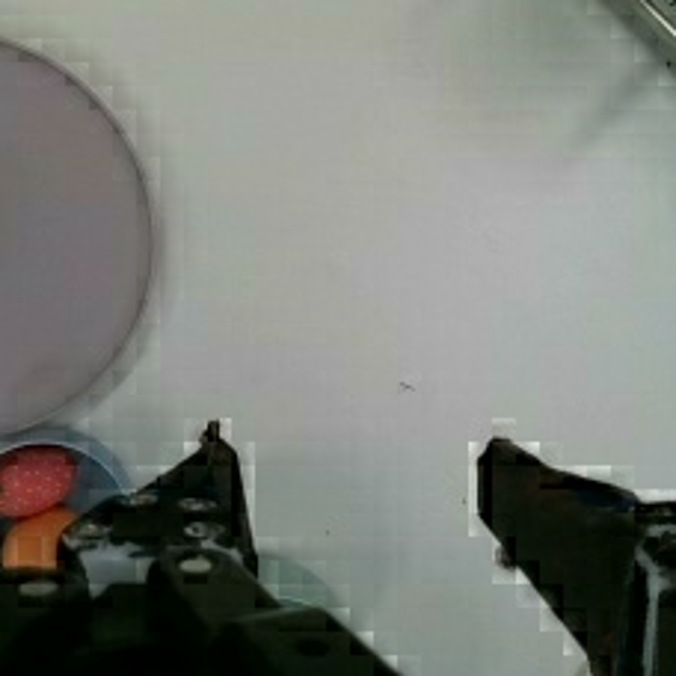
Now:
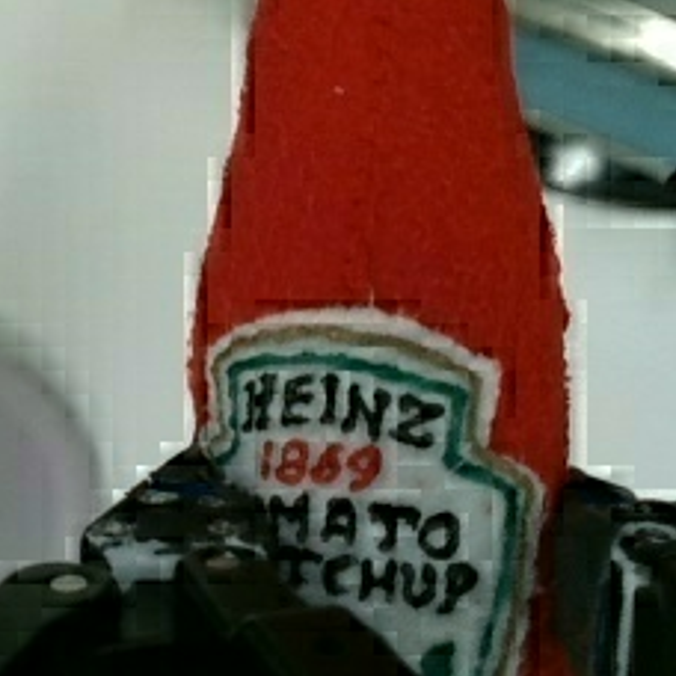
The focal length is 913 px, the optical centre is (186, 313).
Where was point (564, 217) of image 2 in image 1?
[300, 404]
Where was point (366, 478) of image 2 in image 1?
out of view
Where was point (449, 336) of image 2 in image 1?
out of view
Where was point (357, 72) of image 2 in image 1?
out of view
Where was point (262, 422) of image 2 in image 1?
moved
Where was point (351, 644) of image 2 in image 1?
on the gripper
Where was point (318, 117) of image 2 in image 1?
out of view
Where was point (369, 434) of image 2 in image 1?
out of view
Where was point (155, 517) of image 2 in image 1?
on the gripper
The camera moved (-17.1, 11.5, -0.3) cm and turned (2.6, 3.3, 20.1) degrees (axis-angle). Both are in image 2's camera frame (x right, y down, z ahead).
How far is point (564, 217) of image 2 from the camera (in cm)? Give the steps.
In image 1: (300, 404)
Lens distortion: small
Corrected for the turn = (300, 404) rotated by (-2.6, -3.3, -20.1) degrees = (280, 409)
Parallax in x = 280 − 564 = -284 px
Pixels from centre = 280 − 186 = 94 px
Depth = (focal length × move right − pixels from centre × move ahead) ÷ parallax = (913 × (-17.1) − 94 × (-0.3)) ÷ (-284) = (-15612.3 − (-28.2)) ÷ (-284) = -15584.1 ÷ (-284) = 54.9 cm
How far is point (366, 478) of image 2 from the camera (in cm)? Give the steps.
In image 1: out of view, so can't triangulate
Depth ≈ 13.2 cm
